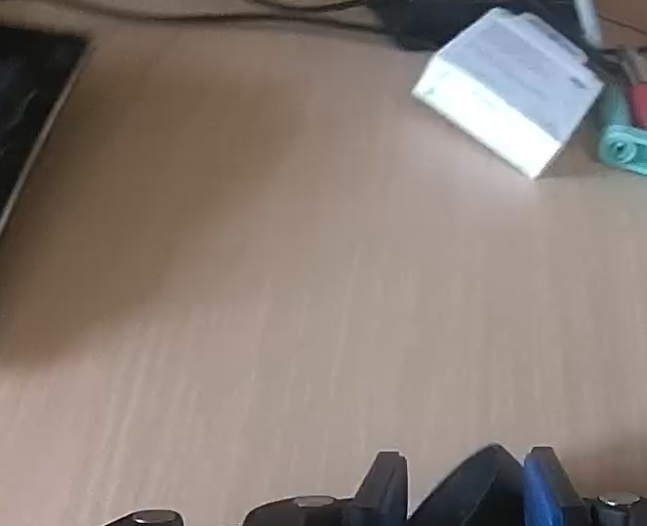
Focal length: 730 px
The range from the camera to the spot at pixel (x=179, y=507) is eight inches.
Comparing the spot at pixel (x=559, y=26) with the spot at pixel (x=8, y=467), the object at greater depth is the spot at pixel (x=559, y=26).
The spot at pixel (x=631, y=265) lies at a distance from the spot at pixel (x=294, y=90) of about seven inches.
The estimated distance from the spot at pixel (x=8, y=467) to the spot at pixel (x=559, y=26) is thirteen inches.
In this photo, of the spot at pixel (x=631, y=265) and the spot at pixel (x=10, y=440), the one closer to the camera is the spot at pixel (x=10, y=440).
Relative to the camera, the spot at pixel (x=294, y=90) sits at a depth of thirteen inches.
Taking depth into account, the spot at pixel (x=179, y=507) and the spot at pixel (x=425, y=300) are four inches apart.
